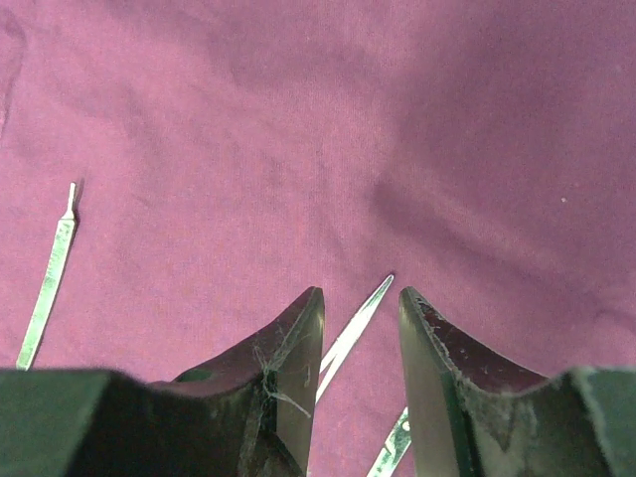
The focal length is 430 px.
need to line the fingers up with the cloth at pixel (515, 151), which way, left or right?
right
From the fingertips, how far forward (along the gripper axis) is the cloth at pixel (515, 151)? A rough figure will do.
about 0.07 m
